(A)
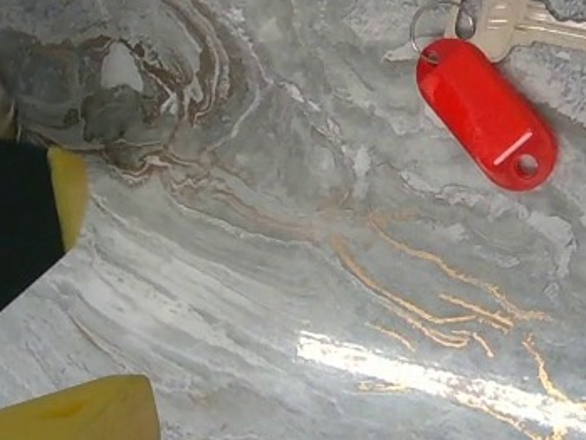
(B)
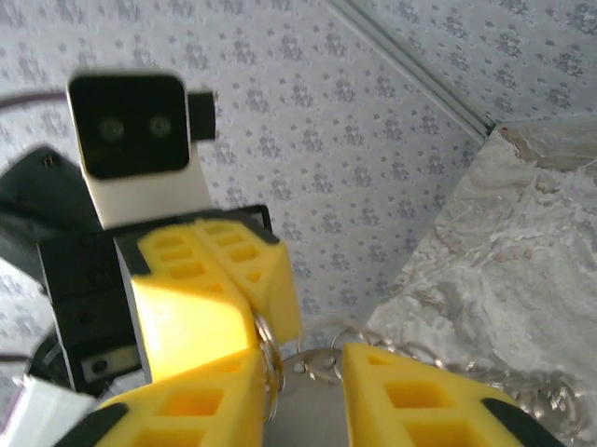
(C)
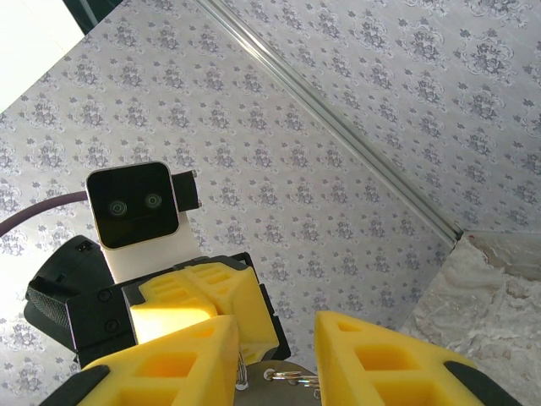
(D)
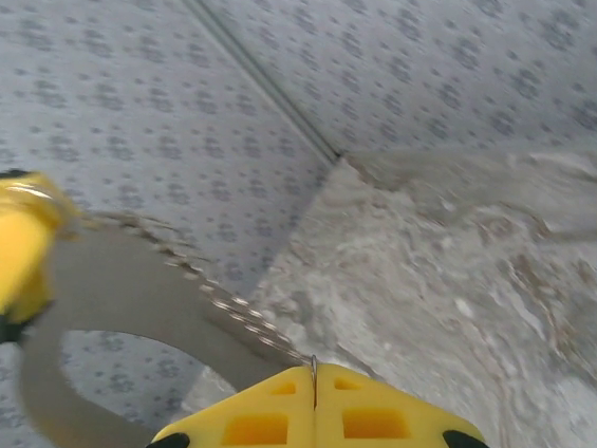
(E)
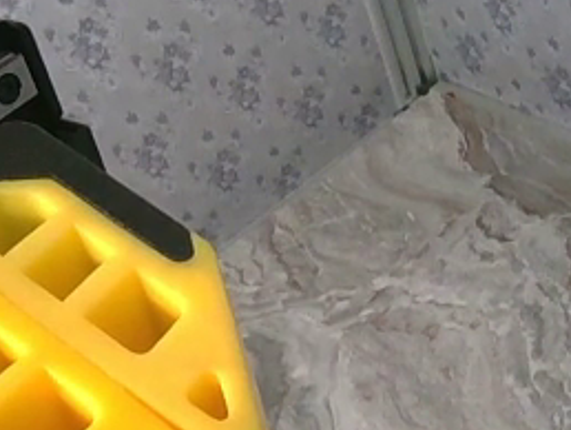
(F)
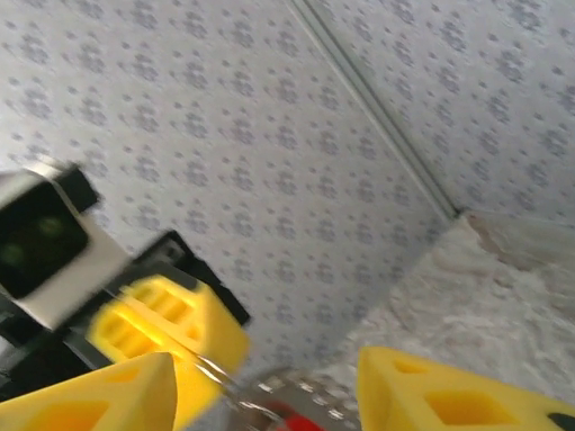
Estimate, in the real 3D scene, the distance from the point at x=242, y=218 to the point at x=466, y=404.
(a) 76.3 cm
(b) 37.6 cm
a
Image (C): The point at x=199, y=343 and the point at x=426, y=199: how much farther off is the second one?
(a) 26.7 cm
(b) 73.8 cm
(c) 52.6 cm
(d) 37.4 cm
b
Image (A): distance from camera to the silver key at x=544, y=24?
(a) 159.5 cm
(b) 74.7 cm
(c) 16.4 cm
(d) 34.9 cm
c
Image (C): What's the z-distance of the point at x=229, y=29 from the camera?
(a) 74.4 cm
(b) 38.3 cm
a
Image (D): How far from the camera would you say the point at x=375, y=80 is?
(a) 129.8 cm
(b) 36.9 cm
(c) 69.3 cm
c
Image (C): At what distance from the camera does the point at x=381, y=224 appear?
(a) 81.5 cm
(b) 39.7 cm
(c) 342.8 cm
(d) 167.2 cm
a
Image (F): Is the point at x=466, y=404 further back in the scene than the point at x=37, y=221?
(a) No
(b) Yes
a
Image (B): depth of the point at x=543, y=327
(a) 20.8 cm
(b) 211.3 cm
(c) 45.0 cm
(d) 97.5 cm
c
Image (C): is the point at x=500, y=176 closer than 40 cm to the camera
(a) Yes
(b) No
b
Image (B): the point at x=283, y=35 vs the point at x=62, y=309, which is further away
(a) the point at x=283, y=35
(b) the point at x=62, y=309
a
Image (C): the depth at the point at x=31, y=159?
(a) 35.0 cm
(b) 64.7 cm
b
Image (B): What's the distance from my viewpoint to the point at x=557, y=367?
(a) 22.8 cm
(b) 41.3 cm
b
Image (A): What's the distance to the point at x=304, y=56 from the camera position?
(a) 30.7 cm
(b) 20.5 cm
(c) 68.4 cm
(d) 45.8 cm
b
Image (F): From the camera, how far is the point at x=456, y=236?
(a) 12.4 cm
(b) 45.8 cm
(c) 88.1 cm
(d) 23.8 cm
c
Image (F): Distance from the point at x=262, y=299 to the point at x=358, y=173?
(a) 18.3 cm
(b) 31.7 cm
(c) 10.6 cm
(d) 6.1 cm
b
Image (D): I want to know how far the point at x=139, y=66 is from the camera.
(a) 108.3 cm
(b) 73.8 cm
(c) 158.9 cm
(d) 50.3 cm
b
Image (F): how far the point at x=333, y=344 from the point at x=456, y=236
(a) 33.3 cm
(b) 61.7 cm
a
